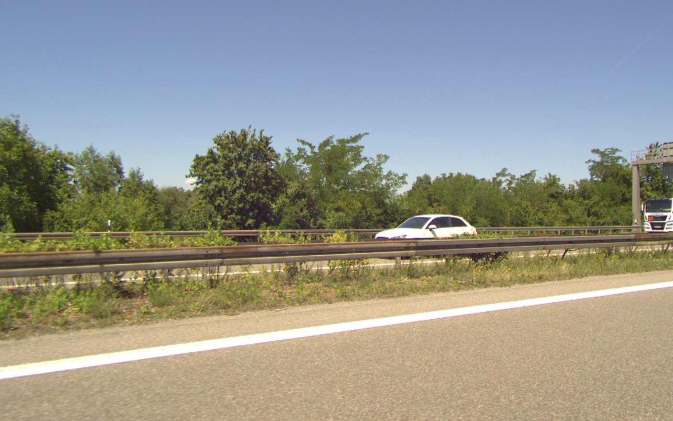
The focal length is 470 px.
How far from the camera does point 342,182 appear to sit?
117 ft

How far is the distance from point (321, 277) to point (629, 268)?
800 cm

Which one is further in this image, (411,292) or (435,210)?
(435,210)

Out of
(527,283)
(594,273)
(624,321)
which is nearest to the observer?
(624,321)

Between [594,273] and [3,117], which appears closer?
[594,273]

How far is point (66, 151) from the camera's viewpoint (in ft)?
103

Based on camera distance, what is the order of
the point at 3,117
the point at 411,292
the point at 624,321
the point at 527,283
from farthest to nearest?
the point at 3,117
the point at 527,283
the point at 411,292
the point at 624,321

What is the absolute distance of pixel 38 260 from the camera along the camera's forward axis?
249 inches

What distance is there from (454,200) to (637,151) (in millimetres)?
32772

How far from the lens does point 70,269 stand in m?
6.50

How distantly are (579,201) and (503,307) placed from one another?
4537 centimetres

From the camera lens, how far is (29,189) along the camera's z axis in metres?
17.0

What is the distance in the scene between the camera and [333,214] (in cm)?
3277

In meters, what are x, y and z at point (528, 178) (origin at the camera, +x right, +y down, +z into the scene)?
(19.88, -3.15, 48.58)

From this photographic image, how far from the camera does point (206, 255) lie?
747 centimetres

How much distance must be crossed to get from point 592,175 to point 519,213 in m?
20.8

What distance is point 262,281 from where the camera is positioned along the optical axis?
25.4 feet

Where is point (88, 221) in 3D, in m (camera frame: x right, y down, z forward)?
(-15.64, 0.62, 29.66)

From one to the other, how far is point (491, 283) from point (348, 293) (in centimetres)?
310

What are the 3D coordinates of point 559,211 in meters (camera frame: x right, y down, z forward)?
(21.64, 0.09, 45.75)

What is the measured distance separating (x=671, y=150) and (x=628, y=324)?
167 ft

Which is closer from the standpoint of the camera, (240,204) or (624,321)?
(624,321)

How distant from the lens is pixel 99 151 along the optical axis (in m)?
30.0
